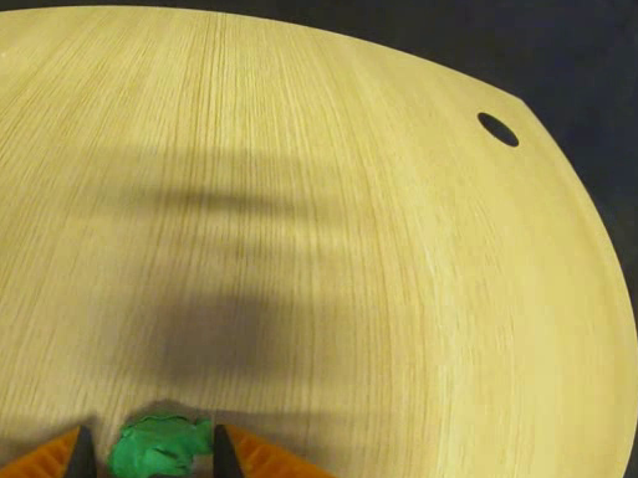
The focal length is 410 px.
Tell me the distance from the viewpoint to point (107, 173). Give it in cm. 17.4
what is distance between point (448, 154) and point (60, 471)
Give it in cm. 29.9
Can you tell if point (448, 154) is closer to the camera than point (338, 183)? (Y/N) N
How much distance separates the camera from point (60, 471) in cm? 7.7
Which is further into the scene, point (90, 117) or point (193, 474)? point (90, 117)
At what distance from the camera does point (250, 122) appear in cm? 23.1
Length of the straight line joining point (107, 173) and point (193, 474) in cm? 16.0
